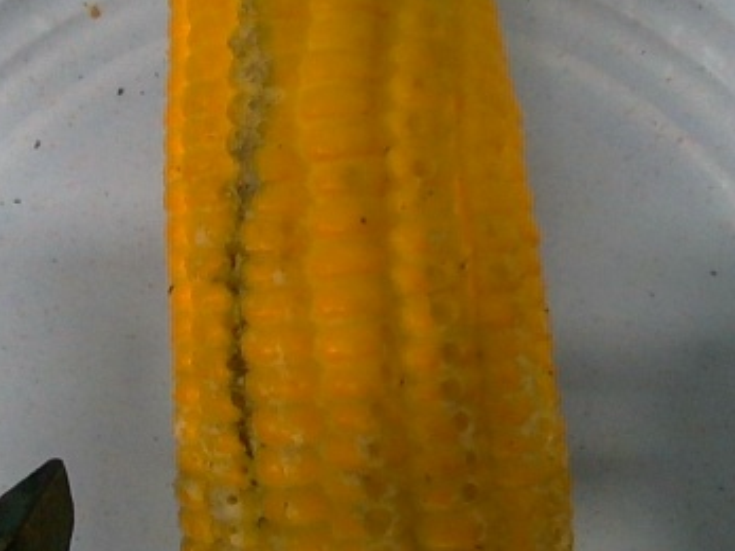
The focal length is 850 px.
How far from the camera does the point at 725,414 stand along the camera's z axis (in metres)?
0.131

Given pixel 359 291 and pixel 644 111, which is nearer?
pixel 359 291

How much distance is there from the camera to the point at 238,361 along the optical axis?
0.288 feet

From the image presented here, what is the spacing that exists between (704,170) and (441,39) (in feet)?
0.188

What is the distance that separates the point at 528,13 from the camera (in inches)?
5.01

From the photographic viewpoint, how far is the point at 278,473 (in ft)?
0.282

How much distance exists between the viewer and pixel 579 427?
13.1 centimetres

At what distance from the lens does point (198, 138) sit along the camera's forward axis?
9.2cm

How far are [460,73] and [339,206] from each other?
0.021 meters

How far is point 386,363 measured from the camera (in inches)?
3.39

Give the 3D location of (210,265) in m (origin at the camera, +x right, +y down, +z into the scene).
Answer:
(-0.017, -0.001, 0.090)

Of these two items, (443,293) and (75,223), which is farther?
(75,223)

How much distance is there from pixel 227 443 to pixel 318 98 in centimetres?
3.7

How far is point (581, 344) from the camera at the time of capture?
13.1 centimetres

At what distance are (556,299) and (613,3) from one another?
4.5 cm

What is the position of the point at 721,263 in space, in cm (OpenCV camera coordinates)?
(5.4, -0.2, 13.0)

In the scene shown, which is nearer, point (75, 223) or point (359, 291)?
point (359, 291)

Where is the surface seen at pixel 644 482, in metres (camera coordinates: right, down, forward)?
(0.043, 0.032, 0.131)

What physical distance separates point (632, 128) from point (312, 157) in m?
0.063

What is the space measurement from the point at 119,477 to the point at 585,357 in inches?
2.97

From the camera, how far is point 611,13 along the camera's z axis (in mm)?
127
